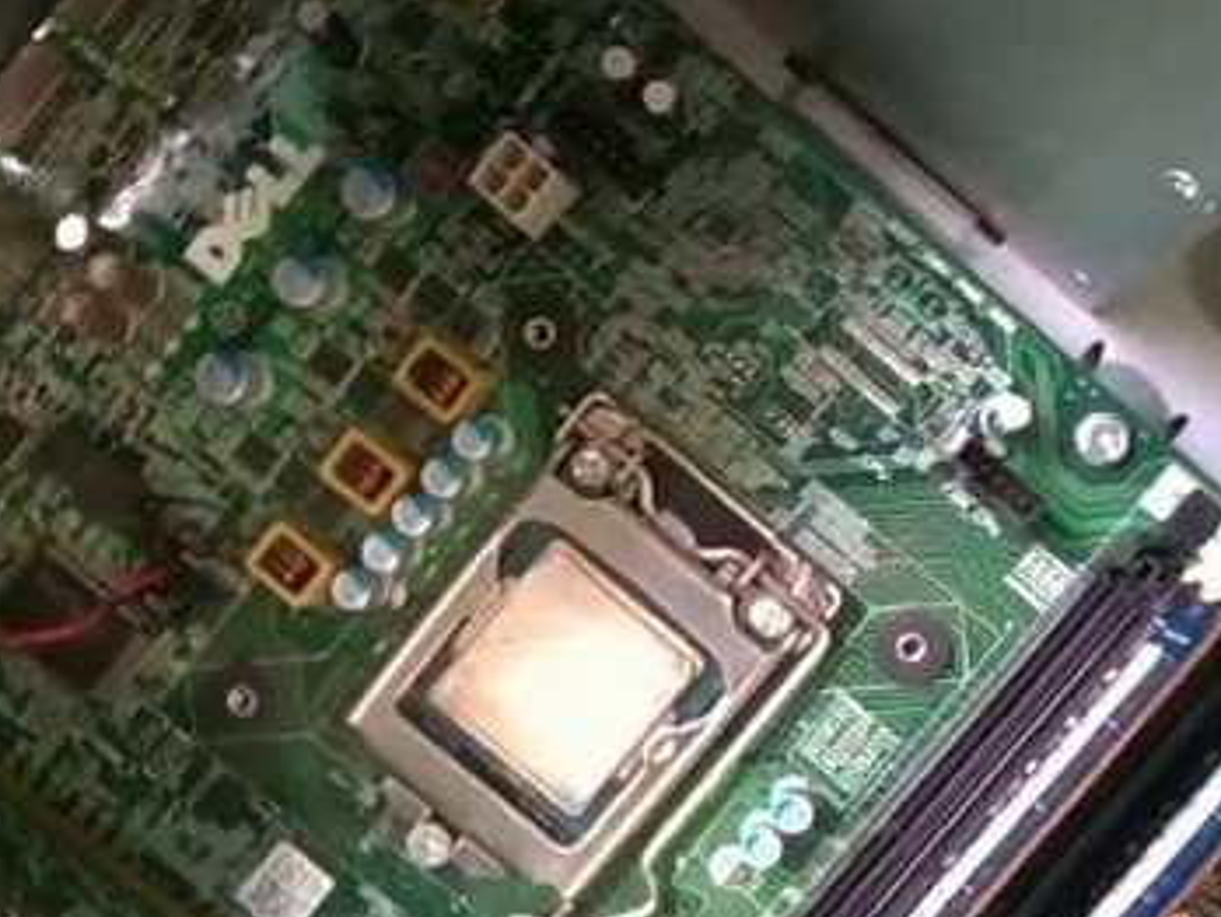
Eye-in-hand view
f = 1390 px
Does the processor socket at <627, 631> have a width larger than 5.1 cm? Yep.
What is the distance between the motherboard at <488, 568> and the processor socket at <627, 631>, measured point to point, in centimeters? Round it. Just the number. 2
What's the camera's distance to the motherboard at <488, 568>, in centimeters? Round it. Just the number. 21
